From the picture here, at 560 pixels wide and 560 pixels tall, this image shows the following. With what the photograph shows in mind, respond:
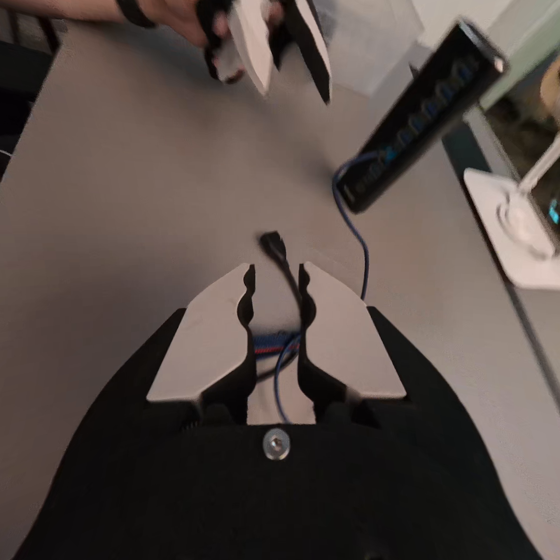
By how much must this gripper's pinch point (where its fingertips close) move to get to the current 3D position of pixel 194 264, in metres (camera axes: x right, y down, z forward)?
(-0.077, -0.006, 0.068)

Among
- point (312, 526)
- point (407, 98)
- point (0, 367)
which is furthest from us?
point (407, 98)

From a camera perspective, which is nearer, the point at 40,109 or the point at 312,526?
the point at 312,526

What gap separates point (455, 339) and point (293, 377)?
210 millimetres

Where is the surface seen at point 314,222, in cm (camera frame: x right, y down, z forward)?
(4.1, -6.8, 27.6)

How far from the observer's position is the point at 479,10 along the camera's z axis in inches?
86.23

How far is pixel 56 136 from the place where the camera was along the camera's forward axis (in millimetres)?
215

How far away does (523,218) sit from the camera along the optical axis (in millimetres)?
412

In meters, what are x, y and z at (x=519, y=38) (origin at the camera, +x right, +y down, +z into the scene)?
(2.153, -2.180, 2.117)

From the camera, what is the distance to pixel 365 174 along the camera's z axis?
26.5 centimetres

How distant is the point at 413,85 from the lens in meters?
0.198

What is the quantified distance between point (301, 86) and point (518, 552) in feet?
1.568

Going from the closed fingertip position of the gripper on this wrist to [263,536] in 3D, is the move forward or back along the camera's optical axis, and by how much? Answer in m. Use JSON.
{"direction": "back", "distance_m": 0.106}

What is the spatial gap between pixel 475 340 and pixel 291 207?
0.908ft

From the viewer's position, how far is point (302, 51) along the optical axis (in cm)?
22.6

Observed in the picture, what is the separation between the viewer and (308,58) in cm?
22.6

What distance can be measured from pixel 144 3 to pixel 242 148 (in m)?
0.160

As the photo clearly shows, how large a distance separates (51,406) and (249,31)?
0.964ft

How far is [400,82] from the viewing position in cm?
48.2

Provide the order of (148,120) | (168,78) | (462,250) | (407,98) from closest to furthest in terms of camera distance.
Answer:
(407,98)
(148,120)
(168,78)
(462,250)

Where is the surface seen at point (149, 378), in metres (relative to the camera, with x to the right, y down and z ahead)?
(-0.038, 0.029, 0.068)

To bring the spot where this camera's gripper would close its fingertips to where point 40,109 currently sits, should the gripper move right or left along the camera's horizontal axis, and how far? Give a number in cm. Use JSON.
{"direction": "left", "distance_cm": 22.3}

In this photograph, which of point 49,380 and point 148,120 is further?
point 148,120

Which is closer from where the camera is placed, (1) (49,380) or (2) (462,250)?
(1) (49,380)

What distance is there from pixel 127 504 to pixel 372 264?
28.1 centimetres

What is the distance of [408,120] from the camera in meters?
0.210

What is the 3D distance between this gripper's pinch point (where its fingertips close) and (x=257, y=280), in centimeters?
8.5
